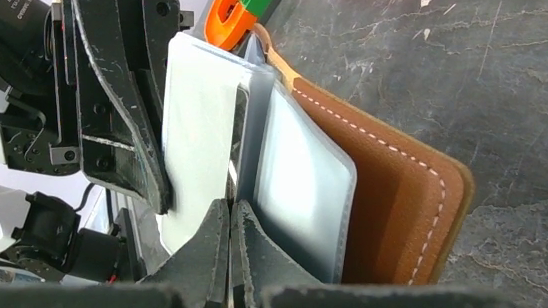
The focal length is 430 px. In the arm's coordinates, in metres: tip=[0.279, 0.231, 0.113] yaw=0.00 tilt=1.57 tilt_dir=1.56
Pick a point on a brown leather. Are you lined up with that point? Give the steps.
Brown leather: at (416, 184)
Where the gripper would land, going straight down: (425, 282)
Error right in the picture ~ 0.058 m (as if seen from straight overhead; perspective puts the point's pixel left of the landing spot)
Error up in the picture ~ -0.019 m (as if seen from straight overhead; perspective puts the point's pixel above the landing spot)
Picture right, in the arm's axes = (cos(yaw), sin(yaw)) = (cos(0.00), sin(0.00)) = (1.000, 0.000)
Picture up, in the arm's axes = (-sin(yaw), cos(yaw)) = (0.000, 1.000)
Move = error right * picture right + error up * picture up = 0.058 * (1.000, 0.000) + (-0.019) * (0.000, 1.000) = (0.058, -0.019) m
Goal = tip + move = (0.279, 0.231) + (0.058, -0.019) = (0.337, 0.212) m
Distance to move = sqrt(0.058**2 + (-0.019)**2) = 0.061 m
Lined up (within 0.02 m)? 0.061 >= 0.02, so no
